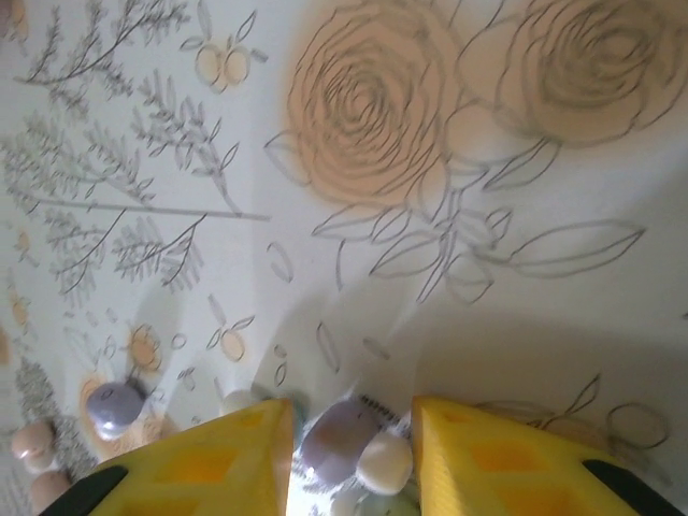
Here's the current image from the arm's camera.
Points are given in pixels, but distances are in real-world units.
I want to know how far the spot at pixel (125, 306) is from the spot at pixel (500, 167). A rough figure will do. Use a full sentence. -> The 3D distance between the spot at pixel (125, 306) and the spot at pixel (500, 167) comes to 137 mm.
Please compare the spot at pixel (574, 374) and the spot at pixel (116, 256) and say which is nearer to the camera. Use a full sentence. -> Comparing how far the spot at pixel (574, 374) and the spot at pixel (116, 256) are from the camera, the nearer is the spot at pixel (574, 374).
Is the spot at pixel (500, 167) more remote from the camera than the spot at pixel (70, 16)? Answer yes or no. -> no
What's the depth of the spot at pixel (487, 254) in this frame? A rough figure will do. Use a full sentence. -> The spot at pixel (487, 254) is at a depth of 80 mm.
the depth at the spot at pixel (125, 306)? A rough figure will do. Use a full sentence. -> The distance from the camera to the spot at pixel (125, 306) comes out to 152 mm.
